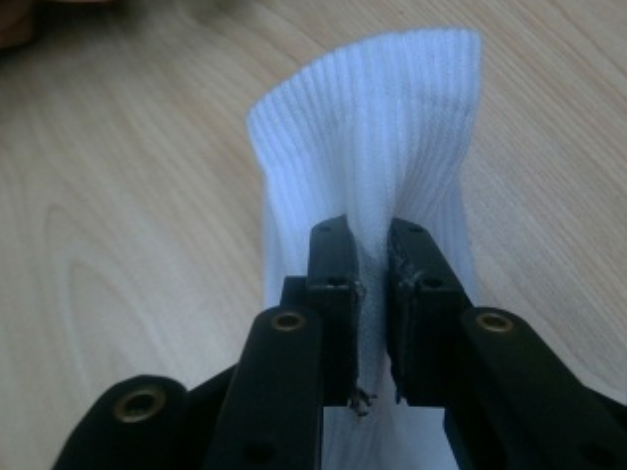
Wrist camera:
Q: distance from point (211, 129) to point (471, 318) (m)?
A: 0.138 m
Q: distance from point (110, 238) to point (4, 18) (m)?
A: 0.106 m
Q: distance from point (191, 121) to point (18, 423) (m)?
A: 0.127 m
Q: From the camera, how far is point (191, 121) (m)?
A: 0.180 m
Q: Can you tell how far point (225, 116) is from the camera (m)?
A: 0.179 m
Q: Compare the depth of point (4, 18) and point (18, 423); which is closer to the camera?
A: Point (18, 423)
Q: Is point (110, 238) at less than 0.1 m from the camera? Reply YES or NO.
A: NO
